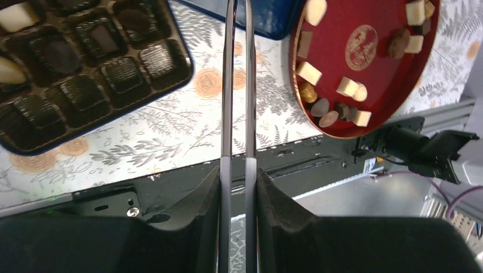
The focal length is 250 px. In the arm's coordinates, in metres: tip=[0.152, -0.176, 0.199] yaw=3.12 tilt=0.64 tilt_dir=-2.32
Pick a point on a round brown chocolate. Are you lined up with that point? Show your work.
Round brown chocolate: at (329, 118)
Where the gripper would land if lowered vertically: (173, 99)
Error right in the picture ≈ 0.243 m
Error up in the picture ≈ -0.052 m
Picture right, in the arm's axes = (cos(yaw), sin(yaw)) = (cos(3.12), sin(3.12)) = (-1.000, 0.022)
Picture up, in the arm's axes = (-sin(yaw), cos(yaw)) = (-0.022, -1.000)
Move = error right * picture right + error up * picture up = 0.243 * (-1.000, 0.022) + (-0.052) * (-0.022, -1.000) = (-0.242, 0.057) m
Goal = tip + move = (0.152, -0.176) + (-0.242, 0.057) = (-0.090, -0.119) m
Distance to move = sqrt((-0.242)^2 + 0.057^2) = 0.249 m
Lined up (within 0.02 m)? 0.249 >= 0.02, so no
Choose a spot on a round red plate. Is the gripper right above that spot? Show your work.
Round red plate: at (356, 28)
Where the gripper would land if lowered vertically: (173, 99)
Error right in the picture ≈ 0.286 m
Error up in the picture ≈ 0.085 m
Picture right, in the arm's axes = (cos(yaw), sin(yaw)) = (cos(3.12), sin(3.12)) = (-1.000, 0.022)
Picture up, in the arm's axes = (-sin(yaw), cos(yaw)) = (-0.022, -1.000)
Move = error right * picture right + error up * picture up = 0.286 * (-1.000, 0.022) + 0.085 * (-0.022, -1.000) = (-0.288, -0.079) m
Goal = tip + move = (0.152, -0.176) + (-0.288, -0.079) = (-0.136, -0.255) m
Distance to move = sqrt((-0.288)^2 + (-0.079)^2) = 0.299 m
Lined up (within 0.02 m)? 0.299 >= 0.02, so no
